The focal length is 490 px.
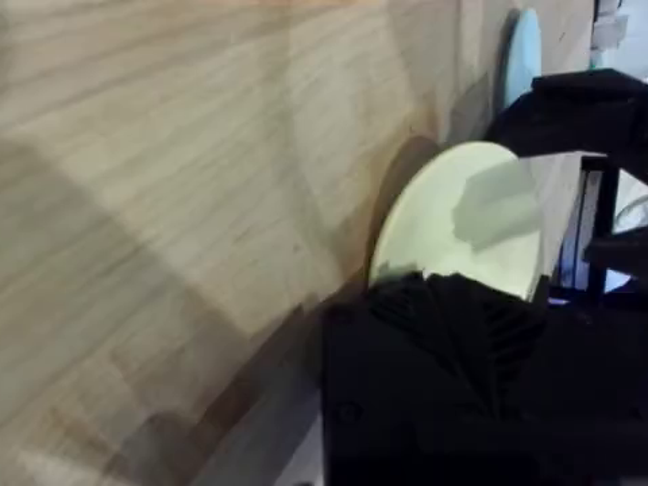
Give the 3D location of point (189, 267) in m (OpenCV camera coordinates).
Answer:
(-0.031, 0.006, 0.112)

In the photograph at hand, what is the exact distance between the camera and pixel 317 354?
0.17m

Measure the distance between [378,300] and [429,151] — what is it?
0.10 metres

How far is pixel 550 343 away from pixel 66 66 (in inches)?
5.69

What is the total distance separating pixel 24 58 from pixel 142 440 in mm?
78

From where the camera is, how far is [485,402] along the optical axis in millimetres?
129

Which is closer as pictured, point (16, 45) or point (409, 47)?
point (16, 45)

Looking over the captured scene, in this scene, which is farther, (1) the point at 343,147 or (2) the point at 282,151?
(1) the point at 343,147

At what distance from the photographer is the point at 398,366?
13.8 cm

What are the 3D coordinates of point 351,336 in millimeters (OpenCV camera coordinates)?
(8, 28, 148)

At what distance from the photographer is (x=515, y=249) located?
8.85 inches

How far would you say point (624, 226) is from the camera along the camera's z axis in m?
1.63

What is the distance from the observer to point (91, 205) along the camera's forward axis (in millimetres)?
89

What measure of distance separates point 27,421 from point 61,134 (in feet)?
0.16

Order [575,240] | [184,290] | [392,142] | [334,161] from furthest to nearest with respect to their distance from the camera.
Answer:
[575,240]
[392,142]
[334,161]
[184,290]

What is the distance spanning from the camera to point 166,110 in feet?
0.33

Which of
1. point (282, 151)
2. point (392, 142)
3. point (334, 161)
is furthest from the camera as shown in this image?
point (392, 142)

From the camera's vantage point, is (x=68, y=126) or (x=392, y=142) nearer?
(x=68, y=126)

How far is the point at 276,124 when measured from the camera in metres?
0.13

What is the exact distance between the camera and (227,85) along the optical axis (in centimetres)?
11.6

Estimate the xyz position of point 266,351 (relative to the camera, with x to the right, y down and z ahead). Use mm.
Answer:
(-17, 31, 141)

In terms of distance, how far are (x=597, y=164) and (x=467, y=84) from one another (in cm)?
135.2

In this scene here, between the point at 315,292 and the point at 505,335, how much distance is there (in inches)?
2.43
